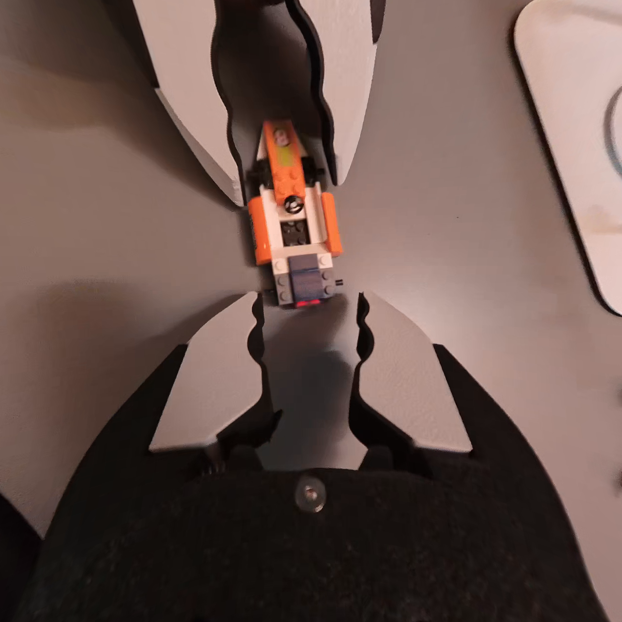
How much further from the camera does the spot at (453, 133) appear to be than the spot at (0, 310)? 3.6 centimetres
What's the depth to the spot at (565, 35)? 17.8 centimetres
I'd like to know the distance between the spot at (453, 133) and the spot at (484, 406). 17.9 centimetres
Between the spot at (149, 295) and the spot at (468, 439), which is further from where the shot was taken? the spot at (149, 295)
